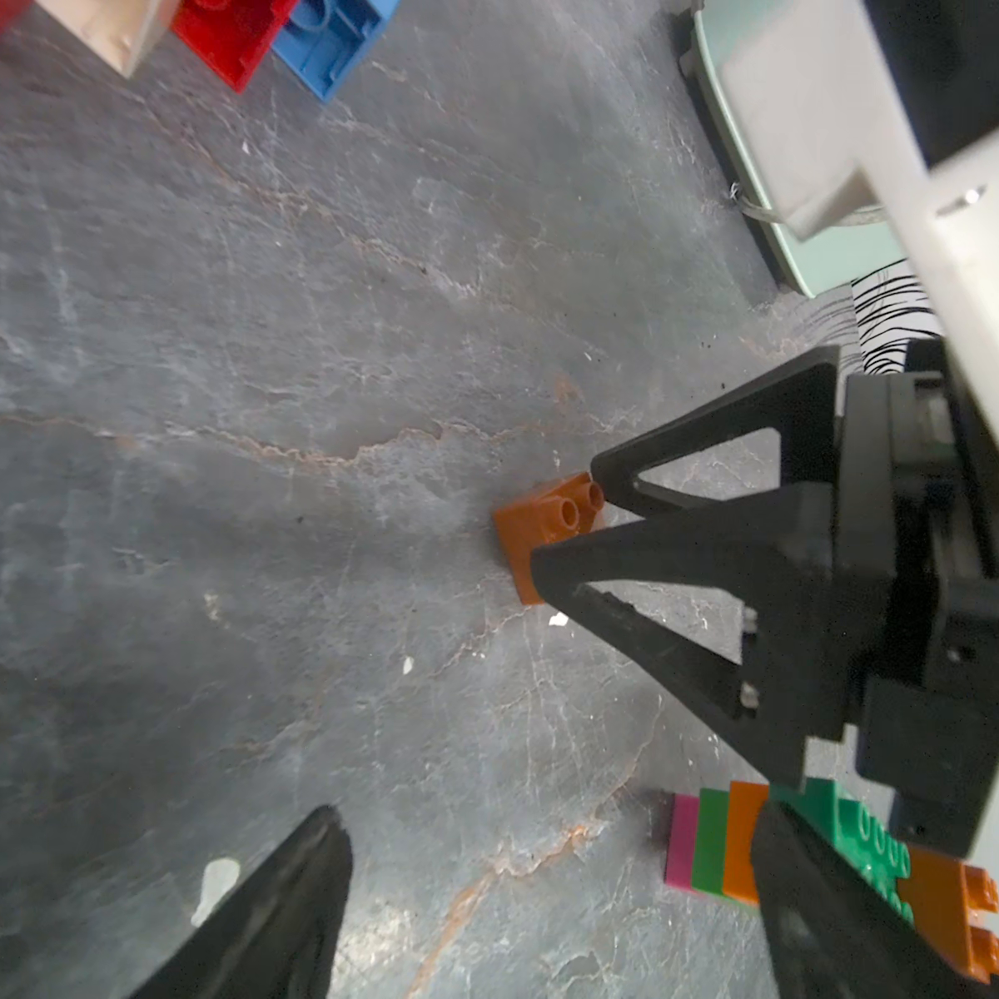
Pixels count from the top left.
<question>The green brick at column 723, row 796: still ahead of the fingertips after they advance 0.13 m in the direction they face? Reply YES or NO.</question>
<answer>NO</answer>
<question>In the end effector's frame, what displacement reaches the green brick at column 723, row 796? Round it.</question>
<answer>right: 0.06 m / down: 0.09 m / forward: 0.07 m</answer>
